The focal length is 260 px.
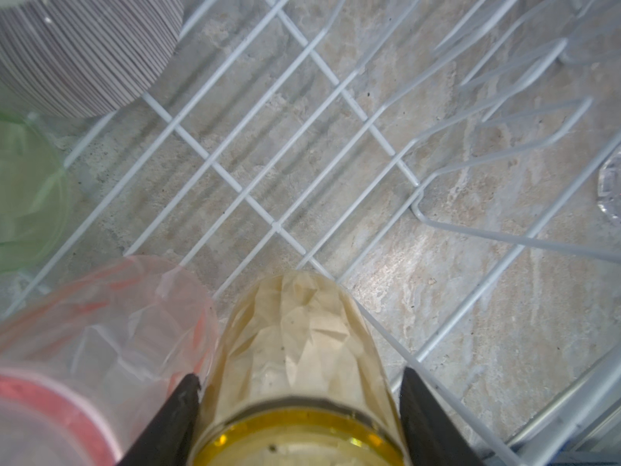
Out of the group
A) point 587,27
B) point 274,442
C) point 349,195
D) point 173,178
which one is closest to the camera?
point 274,442

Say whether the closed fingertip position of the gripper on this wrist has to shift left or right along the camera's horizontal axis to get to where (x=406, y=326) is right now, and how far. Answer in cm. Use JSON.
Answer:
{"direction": "right", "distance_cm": 8.1}

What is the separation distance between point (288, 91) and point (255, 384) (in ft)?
0.526

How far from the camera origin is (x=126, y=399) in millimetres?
71

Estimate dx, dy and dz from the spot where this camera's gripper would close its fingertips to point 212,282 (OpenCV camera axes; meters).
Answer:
(-0.058, -0.021, 0.078)

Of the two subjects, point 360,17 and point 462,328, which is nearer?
point 360,17

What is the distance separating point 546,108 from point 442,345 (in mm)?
183

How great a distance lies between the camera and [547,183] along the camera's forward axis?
0.713 feet

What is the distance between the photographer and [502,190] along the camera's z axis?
0.689 feet

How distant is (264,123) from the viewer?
0.554 ft

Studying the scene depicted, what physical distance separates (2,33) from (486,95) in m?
0.263

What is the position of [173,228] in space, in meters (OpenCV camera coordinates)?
(-0.089, -0.002, 0.163)

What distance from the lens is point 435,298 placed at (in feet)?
0.678

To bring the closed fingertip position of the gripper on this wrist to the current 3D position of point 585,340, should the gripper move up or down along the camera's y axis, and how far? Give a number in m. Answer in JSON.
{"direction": "down", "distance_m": 0.032}

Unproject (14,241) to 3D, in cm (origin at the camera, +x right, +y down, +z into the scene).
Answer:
(-12.9, 0.3, 10.4)

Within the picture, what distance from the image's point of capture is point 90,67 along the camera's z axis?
4.06 inches

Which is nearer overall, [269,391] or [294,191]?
[269,391]

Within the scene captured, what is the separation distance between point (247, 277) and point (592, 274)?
0.920 feet

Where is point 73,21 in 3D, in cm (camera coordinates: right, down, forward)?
(-8.9, -7.4, 9.3)

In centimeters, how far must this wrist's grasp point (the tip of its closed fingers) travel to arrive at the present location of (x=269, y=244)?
9.7

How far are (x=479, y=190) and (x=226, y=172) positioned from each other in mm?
185

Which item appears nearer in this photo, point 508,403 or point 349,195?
point 349,195

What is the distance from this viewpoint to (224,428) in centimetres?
6.1

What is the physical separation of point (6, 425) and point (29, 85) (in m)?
0.118

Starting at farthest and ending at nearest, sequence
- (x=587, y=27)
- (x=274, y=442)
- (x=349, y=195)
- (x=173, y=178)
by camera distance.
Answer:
1. (x=587, y=27)
2. (x=349, y=195)
3. (x=173, y=178)
4. (x=274, y=442)

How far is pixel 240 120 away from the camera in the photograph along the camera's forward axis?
166 millimetres

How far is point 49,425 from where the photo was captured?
57 mm
